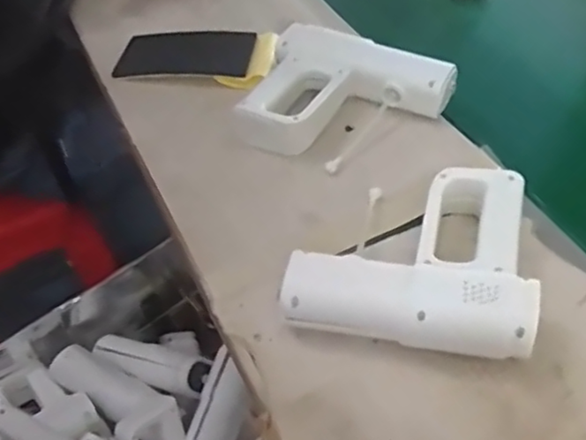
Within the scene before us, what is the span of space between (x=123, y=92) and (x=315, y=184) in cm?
31.2

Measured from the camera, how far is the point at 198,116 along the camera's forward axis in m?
0.756

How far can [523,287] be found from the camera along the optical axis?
52.6 cm

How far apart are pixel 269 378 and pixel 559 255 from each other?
30.1cm

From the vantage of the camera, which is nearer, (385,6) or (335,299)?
(335,299)

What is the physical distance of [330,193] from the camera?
68.2 centimetres

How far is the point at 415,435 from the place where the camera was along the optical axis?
0.521 metres

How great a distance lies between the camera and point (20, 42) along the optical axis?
3.020 ft

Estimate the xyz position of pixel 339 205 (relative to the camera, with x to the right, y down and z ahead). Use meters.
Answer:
(0.049, -0.015, 0.668)

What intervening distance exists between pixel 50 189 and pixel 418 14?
669mm

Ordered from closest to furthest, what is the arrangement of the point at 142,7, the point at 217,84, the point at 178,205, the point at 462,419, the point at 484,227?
the point at 462,419
the point at 484,227
the point at 178,205
the point at 217,84
the point at 142,7

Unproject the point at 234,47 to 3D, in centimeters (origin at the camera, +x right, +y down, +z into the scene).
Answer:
(-8.0, -23.5, 85.4)

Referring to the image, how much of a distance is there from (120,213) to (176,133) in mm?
743

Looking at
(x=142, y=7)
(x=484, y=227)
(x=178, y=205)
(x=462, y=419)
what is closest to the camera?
(x=462, y=419)

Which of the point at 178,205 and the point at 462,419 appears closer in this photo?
the point at 462,419

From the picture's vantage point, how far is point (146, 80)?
837 mm

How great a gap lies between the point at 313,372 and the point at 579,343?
0.227 m

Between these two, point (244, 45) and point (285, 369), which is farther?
point (244, 45)

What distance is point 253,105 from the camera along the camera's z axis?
708 millimetres

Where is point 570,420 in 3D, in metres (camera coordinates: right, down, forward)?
(0.221, 0.160, 0.512)

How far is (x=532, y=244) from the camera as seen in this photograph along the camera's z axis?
0.607 metres

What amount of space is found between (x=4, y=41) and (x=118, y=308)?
0.495 m

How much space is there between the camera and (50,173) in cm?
101.0
